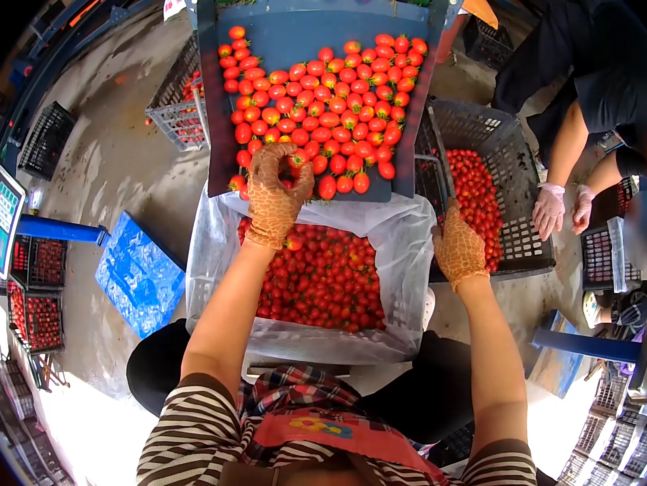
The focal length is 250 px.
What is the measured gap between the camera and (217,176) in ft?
1.062

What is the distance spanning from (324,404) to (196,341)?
0.252 m

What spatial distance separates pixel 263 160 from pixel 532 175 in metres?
0.710

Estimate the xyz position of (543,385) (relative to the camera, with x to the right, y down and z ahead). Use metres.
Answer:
(0.885, 0.568, 0.569)

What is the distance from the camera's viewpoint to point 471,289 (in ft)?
0.870

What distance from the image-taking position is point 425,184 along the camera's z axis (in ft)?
2.203

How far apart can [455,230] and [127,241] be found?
36.50 inches

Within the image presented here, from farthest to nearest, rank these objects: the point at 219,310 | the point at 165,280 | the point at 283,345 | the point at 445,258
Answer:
the point at 165,280 → the point at 283,345 → the point at 445,258 → the point at 219,310

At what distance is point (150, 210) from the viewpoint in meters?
0.769

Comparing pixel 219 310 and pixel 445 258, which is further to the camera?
pixel 445 258

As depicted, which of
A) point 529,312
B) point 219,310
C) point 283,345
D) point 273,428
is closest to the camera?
point 273,428

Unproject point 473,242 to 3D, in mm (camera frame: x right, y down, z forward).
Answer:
(207, -3, 299)

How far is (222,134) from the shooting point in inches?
12.89

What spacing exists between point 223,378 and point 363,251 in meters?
0.511

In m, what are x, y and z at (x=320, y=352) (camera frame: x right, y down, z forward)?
(-0.007, 0.204, 0.435)

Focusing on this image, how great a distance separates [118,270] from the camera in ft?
2.097

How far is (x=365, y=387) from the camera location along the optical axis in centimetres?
66.3

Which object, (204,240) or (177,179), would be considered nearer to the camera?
(204,240)

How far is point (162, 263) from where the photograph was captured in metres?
0.642

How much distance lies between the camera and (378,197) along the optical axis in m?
0.388

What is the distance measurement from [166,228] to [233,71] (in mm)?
649

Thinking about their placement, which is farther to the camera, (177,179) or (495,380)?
(177,179)

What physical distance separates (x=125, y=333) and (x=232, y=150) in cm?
87.5
